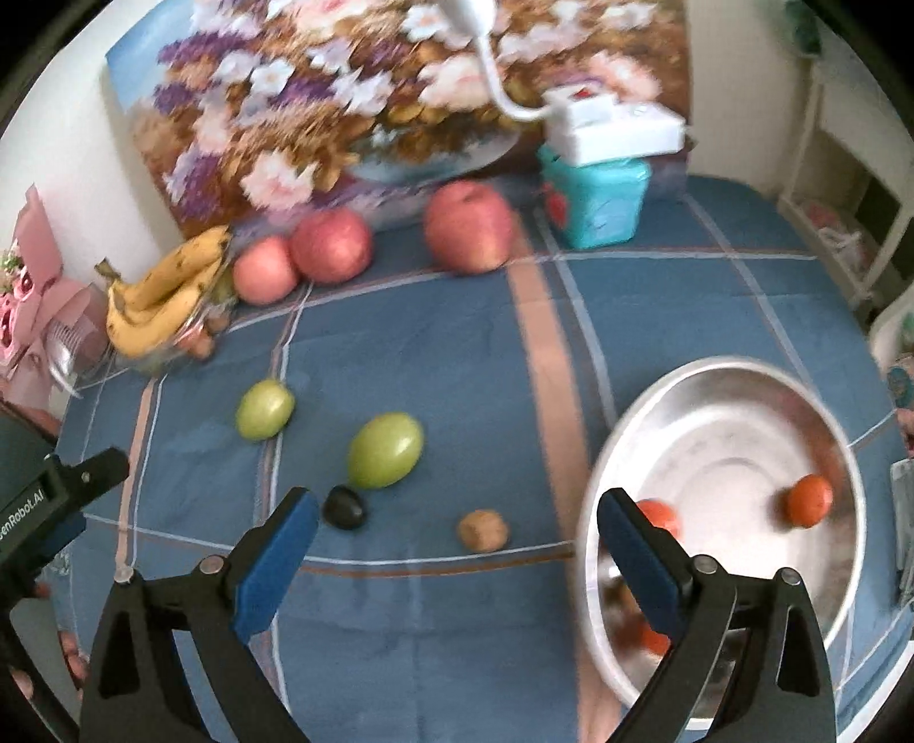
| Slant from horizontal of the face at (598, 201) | 89 deg |
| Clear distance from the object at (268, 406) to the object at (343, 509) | 7.3 cm |
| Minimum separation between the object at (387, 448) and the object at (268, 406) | 7.3 cm |
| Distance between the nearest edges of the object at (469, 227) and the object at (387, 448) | 13.2 cm |
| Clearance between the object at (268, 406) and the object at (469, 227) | 15.4 cm |
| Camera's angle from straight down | 31 deg |
